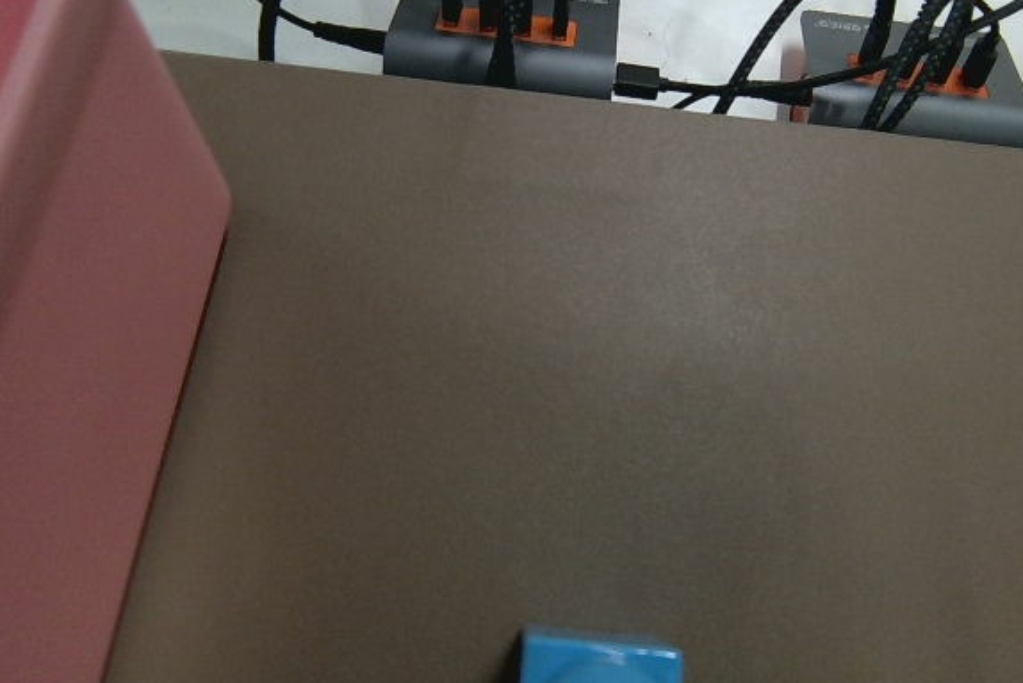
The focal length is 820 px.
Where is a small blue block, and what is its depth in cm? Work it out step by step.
Location: (564, 662)
Edge pixels: (523, 662), (681, 662)
Size in the image = 681 - 523 = 158 px
Real size ≈ 3.0 cm
Distance from the camera = focal length · real size / size in the image = 820 · 3.0 / 158 = 15.6 cm
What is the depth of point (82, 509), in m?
0.157
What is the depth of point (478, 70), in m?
0.335
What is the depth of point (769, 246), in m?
0.233
